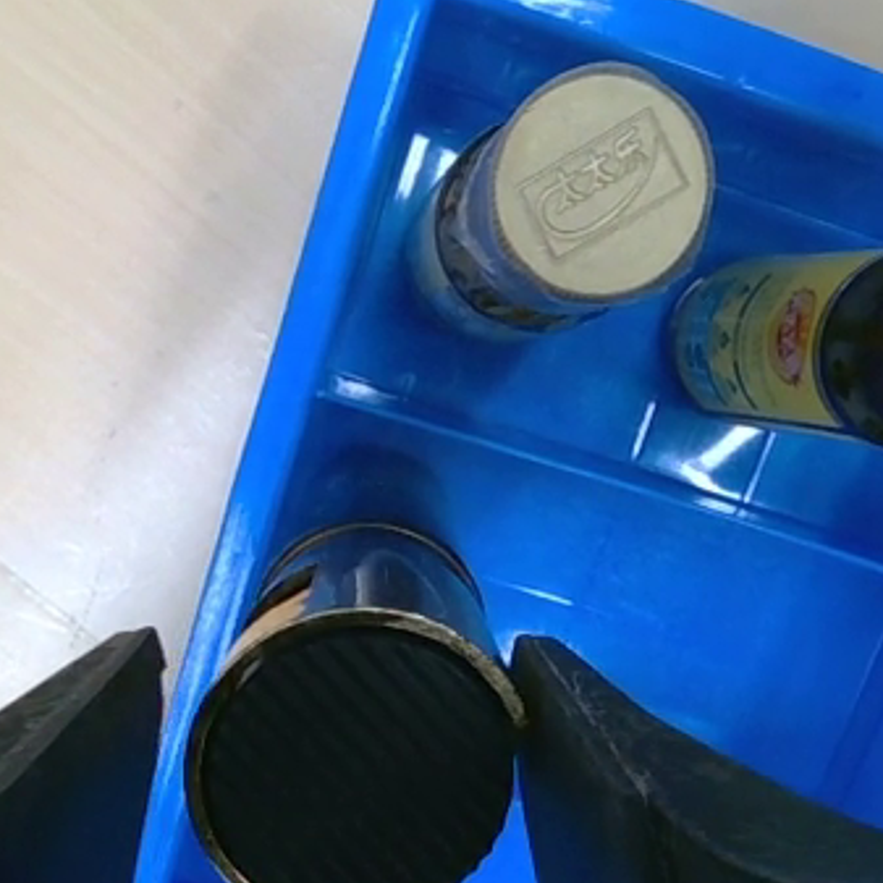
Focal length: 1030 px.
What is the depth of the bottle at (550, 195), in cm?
12.8
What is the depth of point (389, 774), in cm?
12.3
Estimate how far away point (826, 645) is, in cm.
30.1
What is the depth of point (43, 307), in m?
0.281
